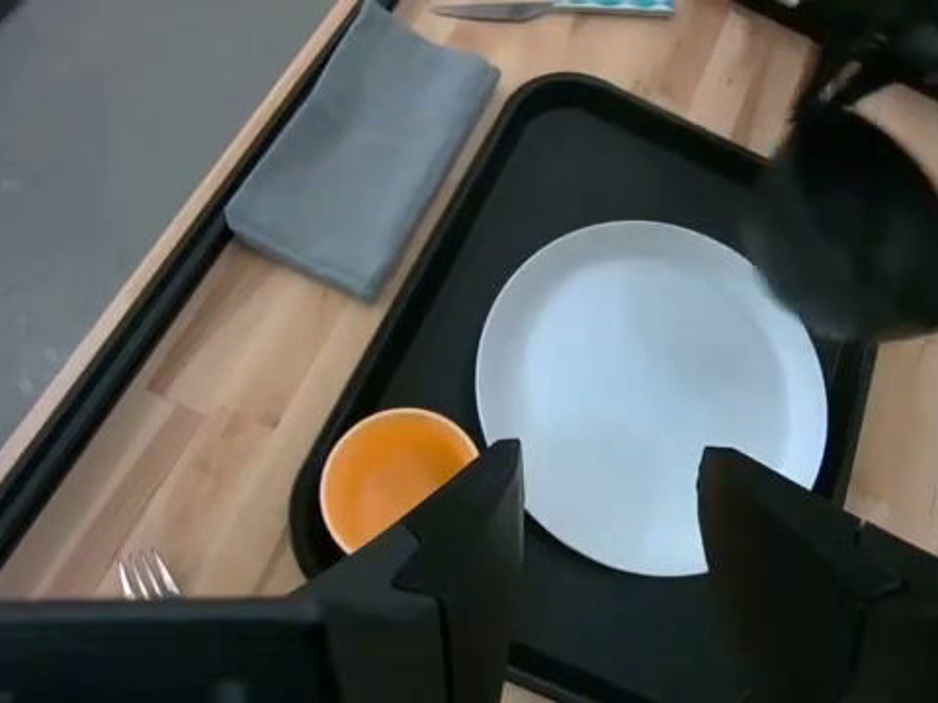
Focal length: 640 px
Distance from the claw tips to the fork is estimated at 38.7 cm.
To line the gripper up with the napkin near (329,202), it should move 17.8 cm to the left and 0.5 cm up.
Measured along the approach axis, the fingertips are short of the napkin by 38.0 cm.
